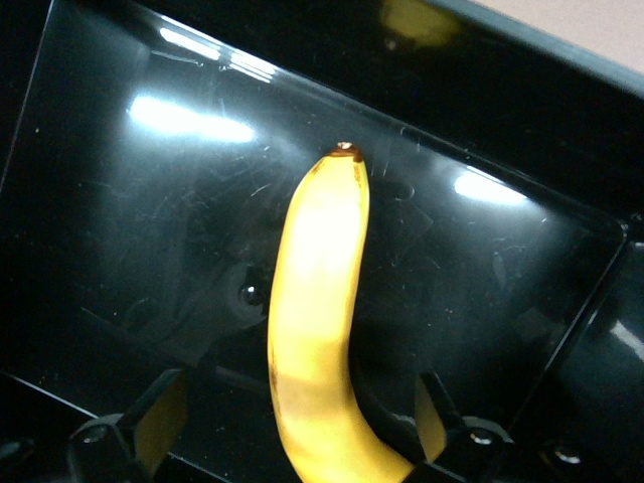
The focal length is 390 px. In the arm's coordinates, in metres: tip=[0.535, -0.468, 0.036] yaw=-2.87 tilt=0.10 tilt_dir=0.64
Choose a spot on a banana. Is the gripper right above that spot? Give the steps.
Banana: at (317, 332)
Where the gripper would land: (300, 393)
Gap right in the picture ~ 0.008 m
Gap up in the picture ~ 0.027 m
Picture right, in the arm's axes = (cos(yaw), sin(yaw)) = (cos(-2.87), sin(-2.87)) = (-0.963, -0.268)
Picture up, in the arm's axes = (-sin(yaw), cos(yaw)) = (0.268, -0.963)
Move = gap right * picture right + gap up * picture up = 0.008 * (-0.963, -0.268) + 0.027 * (0.268, -0.963) = (0.000, -0.028) m
Target = tip + move = (0.535, -0.468) + (0.000, -0.028) = (0.535, -0.496) m
Distance to move = sqrt(0.000**2 + (-0.028)**2) = 0.028 m
Lined up (within 0.02 m)? 0.028 >= 0.02, so no
